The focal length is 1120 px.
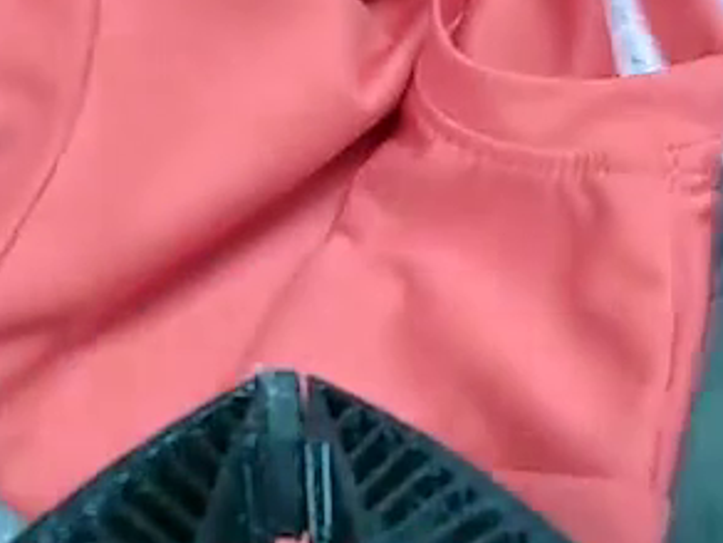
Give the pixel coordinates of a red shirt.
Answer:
(154, 112)

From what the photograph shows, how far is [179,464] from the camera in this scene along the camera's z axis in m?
0.113

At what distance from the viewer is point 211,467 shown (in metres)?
0.115

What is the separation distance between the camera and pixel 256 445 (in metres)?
0.119

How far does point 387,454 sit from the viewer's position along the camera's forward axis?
4.52 inches

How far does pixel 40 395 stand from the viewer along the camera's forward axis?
0.202 meters

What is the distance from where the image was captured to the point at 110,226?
0.194 meters

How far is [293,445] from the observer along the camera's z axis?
0.401 ft
